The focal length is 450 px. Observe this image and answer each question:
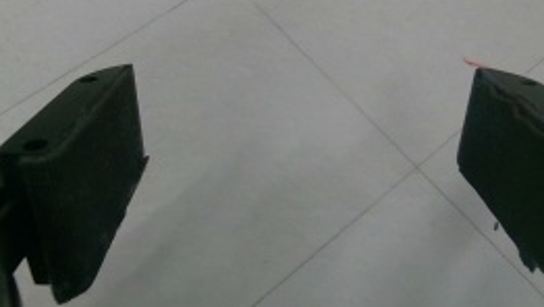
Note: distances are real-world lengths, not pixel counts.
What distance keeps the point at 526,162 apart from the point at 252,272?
0.072m

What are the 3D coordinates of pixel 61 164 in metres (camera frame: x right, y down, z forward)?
(-0.033, 0.002, 0.070)

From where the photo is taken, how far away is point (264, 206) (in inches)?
5.05

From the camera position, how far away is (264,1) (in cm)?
15.3

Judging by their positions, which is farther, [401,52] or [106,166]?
[401,52]

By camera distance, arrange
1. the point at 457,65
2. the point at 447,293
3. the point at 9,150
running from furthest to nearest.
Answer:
the point at 457,65 > the point at 447,293 > the point at 9,150

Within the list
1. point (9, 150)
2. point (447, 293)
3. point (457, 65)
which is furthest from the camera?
point (457, 65)

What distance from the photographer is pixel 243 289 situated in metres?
0.120

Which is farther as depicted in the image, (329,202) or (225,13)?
(225,13)

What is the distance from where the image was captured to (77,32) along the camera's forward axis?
150 millimetres

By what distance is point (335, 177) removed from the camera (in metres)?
0.131

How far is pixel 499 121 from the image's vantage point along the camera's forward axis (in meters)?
0.091

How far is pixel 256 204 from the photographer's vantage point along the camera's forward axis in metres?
0.128

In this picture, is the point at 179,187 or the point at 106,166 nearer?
the point at 106,166

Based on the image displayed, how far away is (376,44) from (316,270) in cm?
7.5

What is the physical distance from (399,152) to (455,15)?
2.15 inches

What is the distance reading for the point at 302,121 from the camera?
0.451 ft

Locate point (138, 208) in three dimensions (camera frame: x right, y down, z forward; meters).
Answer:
(-0.038, 0.016, 0.128)

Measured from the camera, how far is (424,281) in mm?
120

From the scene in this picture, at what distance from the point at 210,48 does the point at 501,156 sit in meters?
0.094

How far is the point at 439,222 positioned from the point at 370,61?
55 mm

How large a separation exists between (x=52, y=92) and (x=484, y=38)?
5.54 inches

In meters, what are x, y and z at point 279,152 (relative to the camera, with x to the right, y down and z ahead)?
(0.002, 0.000, 0.134)
